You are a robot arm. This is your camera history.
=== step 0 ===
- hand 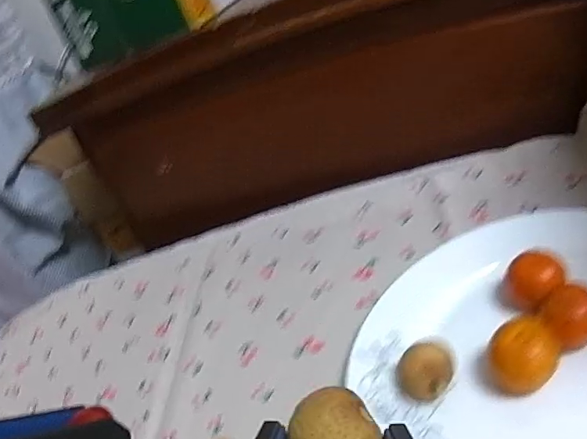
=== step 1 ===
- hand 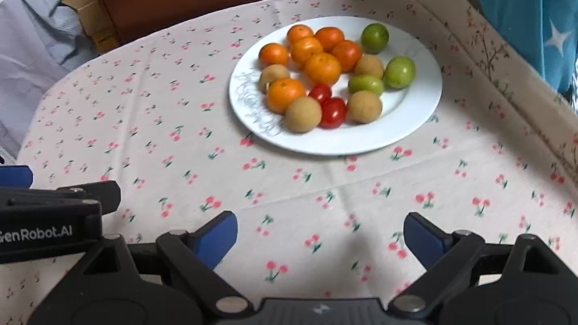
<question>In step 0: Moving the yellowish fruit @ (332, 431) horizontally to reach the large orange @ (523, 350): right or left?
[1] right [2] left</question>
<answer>1</answer>
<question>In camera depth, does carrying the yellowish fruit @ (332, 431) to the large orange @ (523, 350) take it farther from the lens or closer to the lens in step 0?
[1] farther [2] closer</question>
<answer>1</answer>
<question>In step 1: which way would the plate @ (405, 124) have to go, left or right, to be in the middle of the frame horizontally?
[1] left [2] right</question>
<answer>1</answer>
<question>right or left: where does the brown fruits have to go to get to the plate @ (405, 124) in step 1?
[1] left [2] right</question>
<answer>2</answer>
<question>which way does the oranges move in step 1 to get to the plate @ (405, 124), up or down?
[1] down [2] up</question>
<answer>1</answer>
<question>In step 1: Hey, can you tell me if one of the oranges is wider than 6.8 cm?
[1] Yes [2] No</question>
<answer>2</answer>
